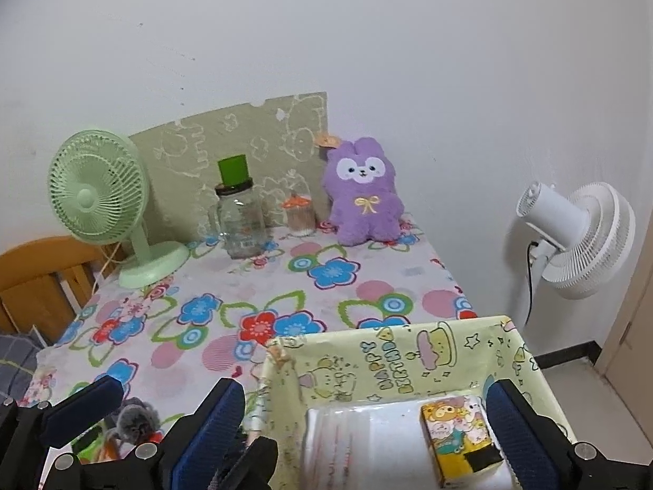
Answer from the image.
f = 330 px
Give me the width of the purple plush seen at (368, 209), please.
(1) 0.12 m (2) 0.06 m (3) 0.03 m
1
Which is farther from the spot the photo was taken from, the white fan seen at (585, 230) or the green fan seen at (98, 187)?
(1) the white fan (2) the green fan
1
